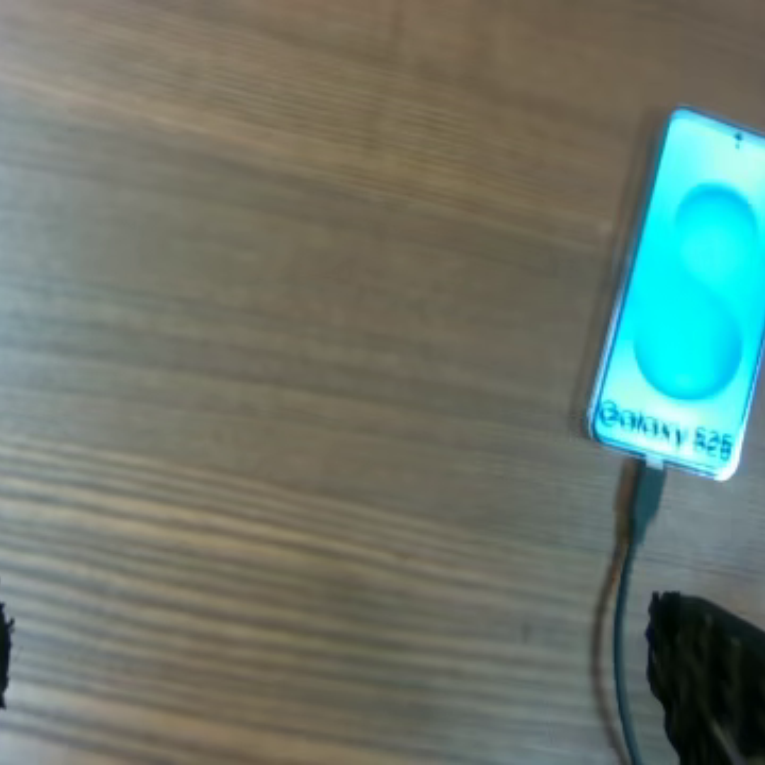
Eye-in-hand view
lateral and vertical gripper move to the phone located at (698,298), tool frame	15.4 centimeters to the right / 2.4 centimeters down.
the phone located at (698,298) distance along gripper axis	21.1 centimeters.
